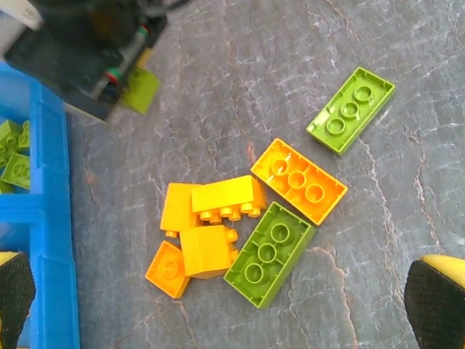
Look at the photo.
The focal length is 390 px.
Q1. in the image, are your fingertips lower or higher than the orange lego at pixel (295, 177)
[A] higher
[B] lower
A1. B

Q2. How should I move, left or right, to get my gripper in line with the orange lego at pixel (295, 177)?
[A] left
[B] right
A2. B

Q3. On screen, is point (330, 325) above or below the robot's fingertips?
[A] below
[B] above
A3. A

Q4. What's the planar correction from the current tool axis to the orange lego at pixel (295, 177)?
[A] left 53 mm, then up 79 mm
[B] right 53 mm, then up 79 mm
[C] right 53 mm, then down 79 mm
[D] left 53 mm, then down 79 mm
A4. C

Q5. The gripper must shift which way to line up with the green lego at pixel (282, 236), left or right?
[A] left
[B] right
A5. B

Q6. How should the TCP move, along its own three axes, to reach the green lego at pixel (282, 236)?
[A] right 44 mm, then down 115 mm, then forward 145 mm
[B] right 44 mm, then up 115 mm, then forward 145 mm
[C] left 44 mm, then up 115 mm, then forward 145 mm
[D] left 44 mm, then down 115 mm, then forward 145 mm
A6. A

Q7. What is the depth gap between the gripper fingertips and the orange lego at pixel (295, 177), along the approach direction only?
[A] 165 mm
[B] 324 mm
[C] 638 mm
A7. A

